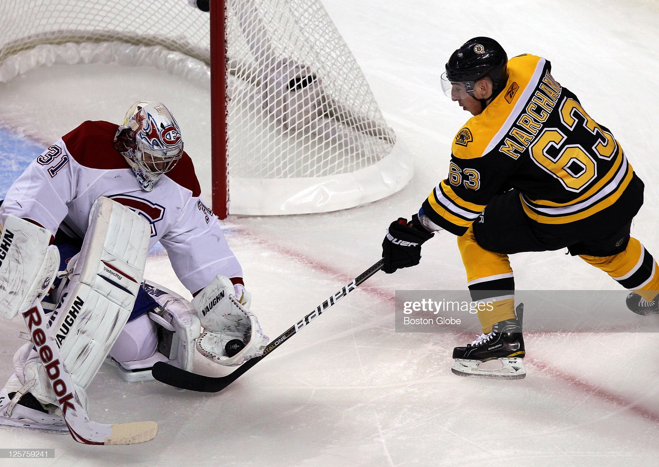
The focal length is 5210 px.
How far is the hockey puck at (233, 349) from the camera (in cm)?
1947.0
